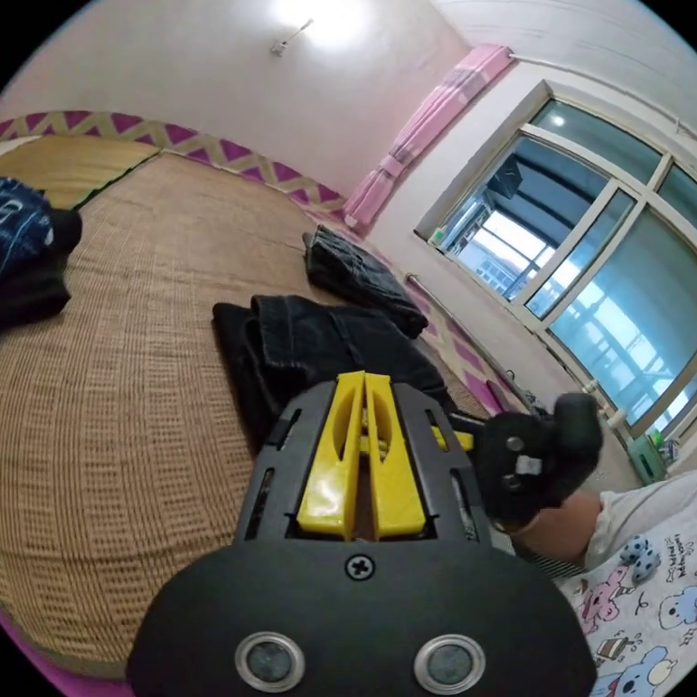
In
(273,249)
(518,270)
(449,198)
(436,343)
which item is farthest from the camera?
(518,270)

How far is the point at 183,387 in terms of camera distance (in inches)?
9.31

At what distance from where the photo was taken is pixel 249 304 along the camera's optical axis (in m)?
0.405

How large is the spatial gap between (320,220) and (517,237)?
4.192 m

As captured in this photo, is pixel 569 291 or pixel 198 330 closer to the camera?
pixel 198 330

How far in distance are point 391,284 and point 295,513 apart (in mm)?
779

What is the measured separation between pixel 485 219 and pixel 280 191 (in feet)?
13.676

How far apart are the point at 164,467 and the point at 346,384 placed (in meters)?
0.182

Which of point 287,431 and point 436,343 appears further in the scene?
point 436,343

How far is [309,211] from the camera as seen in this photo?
1.586 meters

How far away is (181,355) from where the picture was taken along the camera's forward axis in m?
0.264

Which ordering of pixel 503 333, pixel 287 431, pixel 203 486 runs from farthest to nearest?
pixel 503 333, pixel 203 486, pixel 287 431

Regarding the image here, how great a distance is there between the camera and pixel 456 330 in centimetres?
124.1

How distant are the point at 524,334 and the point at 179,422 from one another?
1.382m

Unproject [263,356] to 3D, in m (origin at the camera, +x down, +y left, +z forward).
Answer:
(0.008, 0.094, 0.274)

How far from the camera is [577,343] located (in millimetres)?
1025

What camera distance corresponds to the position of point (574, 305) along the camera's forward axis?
1.033 m

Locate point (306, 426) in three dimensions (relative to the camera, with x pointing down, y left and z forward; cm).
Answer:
(2.8, 1.5, 8.9)

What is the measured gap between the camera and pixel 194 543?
0.136 meters

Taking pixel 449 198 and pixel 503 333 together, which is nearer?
pixel 503 333

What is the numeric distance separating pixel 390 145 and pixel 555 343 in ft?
6.080

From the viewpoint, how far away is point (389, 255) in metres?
1.734

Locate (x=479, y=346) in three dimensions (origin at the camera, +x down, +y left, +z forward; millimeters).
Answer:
(-19, -664, 1195)
